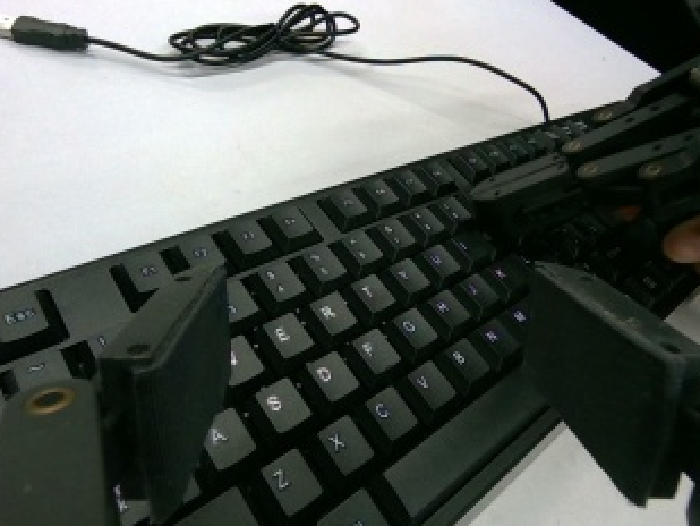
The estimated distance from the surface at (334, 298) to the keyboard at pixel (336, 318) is 0.8 cm.
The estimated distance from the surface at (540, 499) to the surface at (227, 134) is 21.0 cm.
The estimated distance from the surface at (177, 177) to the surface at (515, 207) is 14.9 cm.
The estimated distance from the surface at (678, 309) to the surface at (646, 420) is 23.4 cm.
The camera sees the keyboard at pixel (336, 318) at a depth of 16.8 cm.
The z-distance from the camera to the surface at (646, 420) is 7.0 cm.
